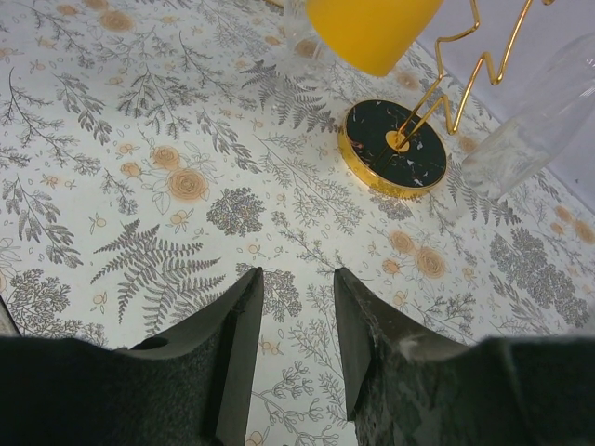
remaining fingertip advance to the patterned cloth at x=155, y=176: 19.9 centimetres.
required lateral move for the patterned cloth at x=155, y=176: Left.
